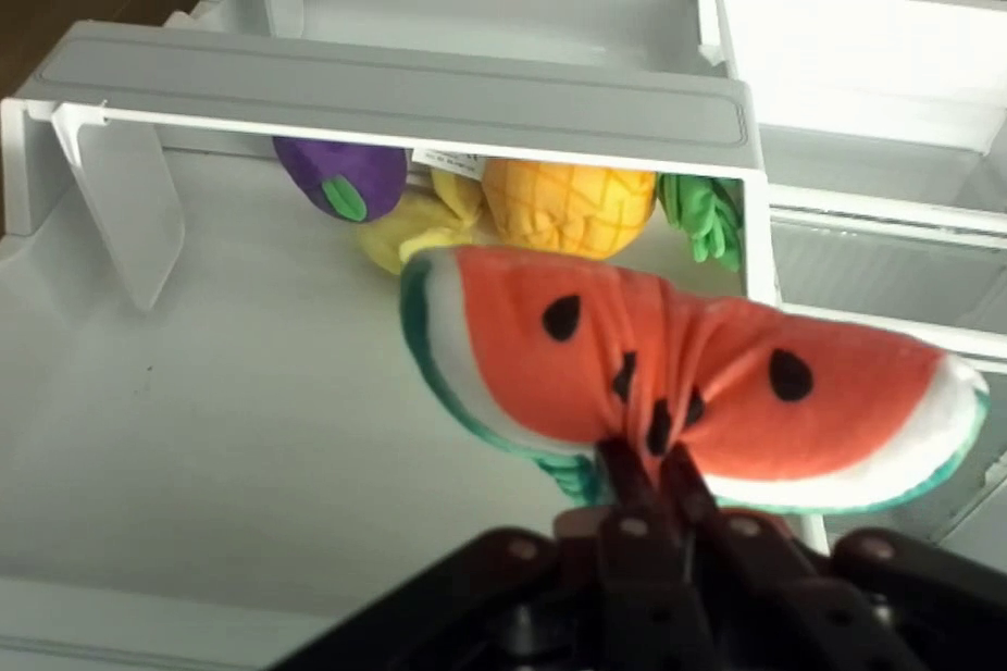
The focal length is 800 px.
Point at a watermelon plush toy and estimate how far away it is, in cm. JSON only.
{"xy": [822, 411], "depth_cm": 15.5}
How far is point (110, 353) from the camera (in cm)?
50.9
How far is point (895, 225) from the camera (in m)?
1.063
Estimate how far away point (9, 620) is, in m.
0.236
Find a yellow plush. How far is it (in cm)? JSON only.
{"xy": [567, 208], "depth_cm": 41.2}
